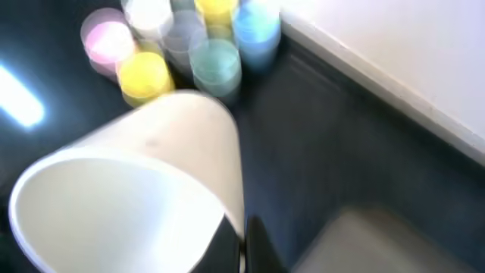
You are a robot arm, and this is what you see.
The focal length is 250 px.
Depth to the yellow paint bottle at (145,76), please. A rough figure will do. Looks like 364 millimeters.
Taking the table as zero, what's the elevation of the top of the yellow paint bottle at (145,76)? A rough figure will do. It reaches 89 millimeters.
